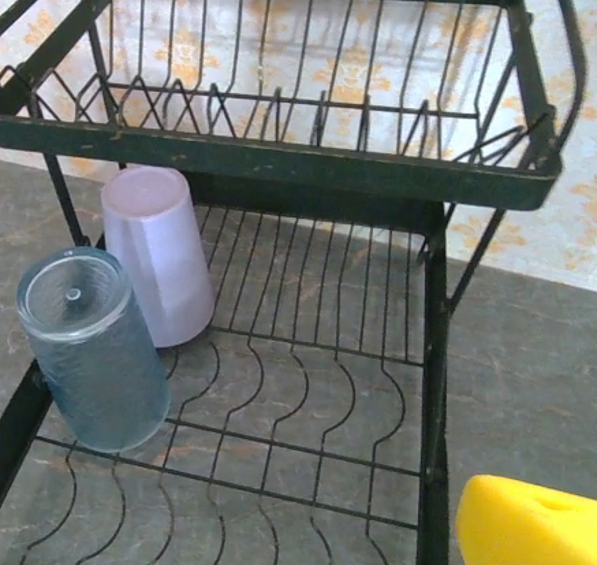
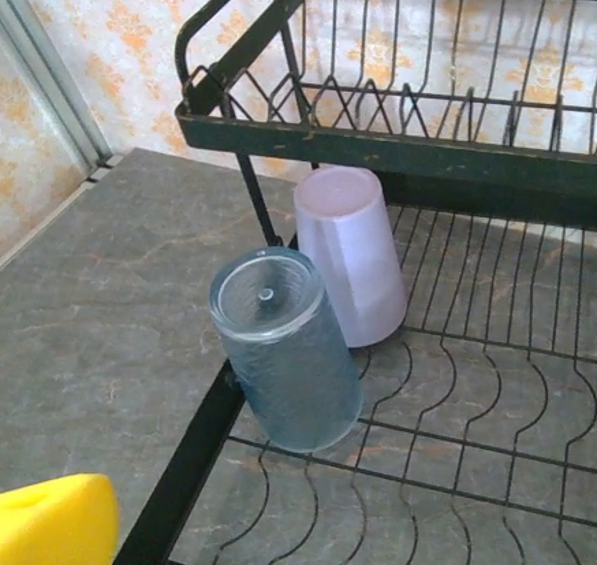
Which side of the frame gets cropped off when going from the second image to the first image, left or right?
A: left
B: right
A
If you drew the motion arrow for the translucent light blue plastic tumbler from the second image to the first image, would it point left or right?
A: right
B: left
B
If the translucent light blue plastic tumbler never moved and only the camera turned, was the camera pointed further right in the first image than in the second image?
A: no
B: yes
B
